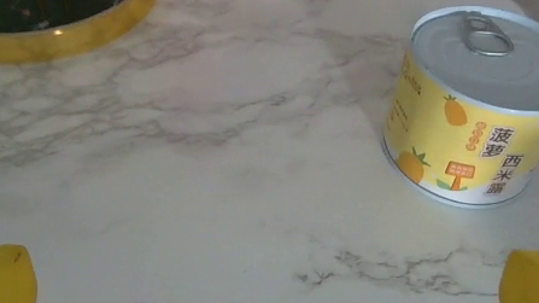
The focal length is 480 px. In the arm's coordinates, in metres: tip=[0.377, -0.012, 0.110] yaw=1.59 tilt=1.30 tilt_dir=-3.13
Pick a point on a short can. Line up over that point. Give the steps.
Short can: pixel (488, 105)
Going straight down, the gripper lands: below the image
Error right in the image ≈ 0.086 m
Error up in the image ≈ 0.088 m
Image right, in the arm's axes = (cos(yaw), sin(yaw)) = (cos(1.59), sin(1.59)) = (-0.019, 1.000)
Image up, in the arm's axes = (-sin(yaw), cos(yaw)) = (-1.000, -0.019)
Move = error right * image right + error up * image up = 0.086 * (-0.019, 1.000) + 0.088 * (-1.000, -0.019) = (-0.090, 0.084) m
Target = tip + move = (0.377, -0.012) + (-0.090, 0.084) = (0.287, 0.072) m
Length of the move = sqrt((-0.090)^2 + 0.084^2) = 0.123 m
Lined up before the move (within 0.02 m)? 0.123 >= 0.02, so no
